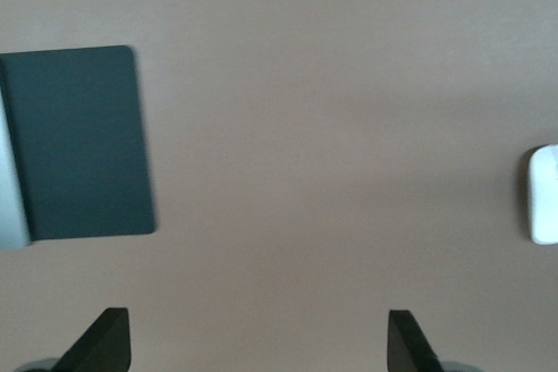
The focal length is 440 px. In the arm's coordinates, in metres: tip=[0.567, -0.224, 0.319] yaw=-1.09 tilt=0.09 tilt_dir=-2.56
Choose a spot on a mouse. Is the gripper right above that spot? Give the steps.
Mouse: at (557, 192)
Where the gripper would land: (274, 172)
Offset right in the image ≈ 0.305 m
Offset up in the image ≈ -0.024 m
Image right, in the arm's axes = (cos(yaw), sin(yaw)) = (cos(-1.09), sin(-1.09)) = (0.462, -0.887)
Image up, in the arm's axes = (-sin(yaw), cos(yaw)) = (0.887, 0.462)
Move = offset right · image right + offset up · image up = 0.305 · (0.462, -0.887) + (-0.024) · (0.887, 0.462) = (0.120, -0.282) m
New position = tip + move = (0.567, -0.224) + (0.120, -0.282) = (0.687, -0.506) m
Distance to move = √(0.120² + (-0.282)²) = 0.306 m
Lined up (within 0.02 m)? 0.306 ≥ 0.02, so no
